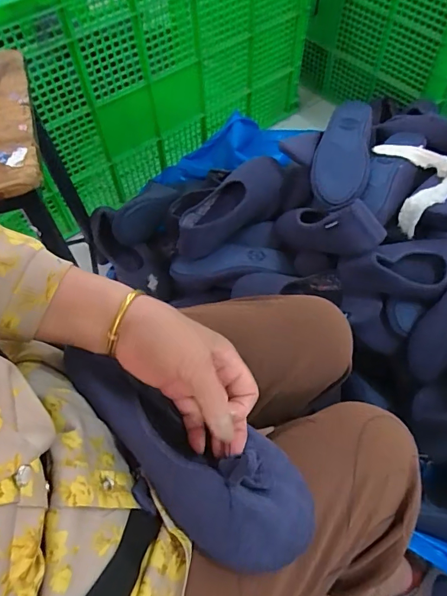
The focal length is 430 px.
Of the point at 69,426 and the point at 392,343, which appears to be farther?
the point at 392,343

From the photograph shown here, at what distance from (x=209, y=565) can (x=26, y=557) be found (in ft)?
0.463

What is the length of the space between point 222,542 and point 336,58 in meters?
1.366

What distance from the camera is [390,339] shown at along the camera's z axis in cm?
73.8

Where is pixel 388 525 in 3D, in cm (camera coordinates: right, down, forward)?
(15.0, 20.7, 38.5)

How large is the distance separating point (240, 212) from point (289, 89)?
2.257 ft

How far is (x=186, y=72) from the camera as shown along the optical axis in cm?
101.8

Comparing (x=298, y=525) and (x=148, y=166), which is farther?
(x=148, y=166)

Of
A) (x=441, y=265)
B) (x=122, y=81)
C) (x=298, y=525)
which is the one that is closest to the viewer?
(x=298, y=525)

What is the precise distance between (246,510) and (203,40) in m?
1.046

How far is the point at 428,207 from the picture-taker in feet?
2.293

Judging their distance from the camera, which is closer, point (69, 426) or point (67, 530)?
point (67, 530)

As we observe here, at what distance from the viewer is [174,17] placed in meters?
0.915

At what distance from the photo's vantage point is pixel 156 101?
1.030 m

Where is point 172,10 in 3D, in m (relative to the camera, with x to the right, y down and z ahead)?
(-0.108, -0.603, 0.898)

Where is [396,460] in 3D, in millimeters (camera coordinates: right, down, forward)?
(150, 141, 368)

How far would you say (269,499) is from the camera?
318mm

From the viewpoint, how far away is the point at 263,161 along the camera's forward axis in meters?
0.840

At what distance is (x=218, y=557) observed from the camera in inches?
12.41

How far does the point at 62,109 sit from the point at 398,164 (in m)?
0.688

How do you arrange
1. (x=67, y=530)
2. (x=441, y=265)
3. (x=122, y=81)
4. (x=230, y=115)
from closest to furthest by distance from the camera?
(x=67, y=530)
(x=441, y=265)
(x=122, y=81)
(x=230, y=115)

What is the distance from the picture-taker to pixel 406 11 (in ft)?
3.541

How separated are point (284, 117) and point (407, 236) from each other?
2.516 feet
